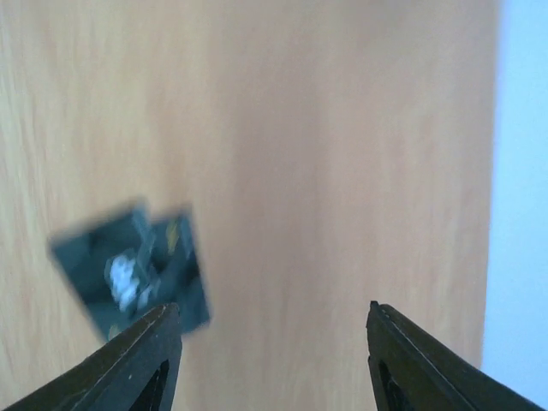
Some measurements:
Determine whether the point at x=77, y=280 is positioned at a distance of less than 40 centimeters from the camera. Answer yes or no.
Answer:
Yes
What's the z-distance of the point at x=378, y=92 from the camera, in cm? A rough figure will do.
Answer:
30
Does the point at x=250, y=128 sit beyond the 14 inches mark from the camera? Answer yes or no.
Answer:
No
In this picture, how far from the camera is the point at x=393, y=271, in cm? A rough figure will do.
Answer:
35
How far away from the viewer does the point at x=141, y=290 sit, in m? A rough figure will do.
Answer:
0.20
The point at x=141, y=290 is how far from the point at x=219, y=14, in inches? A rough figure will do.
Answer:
7
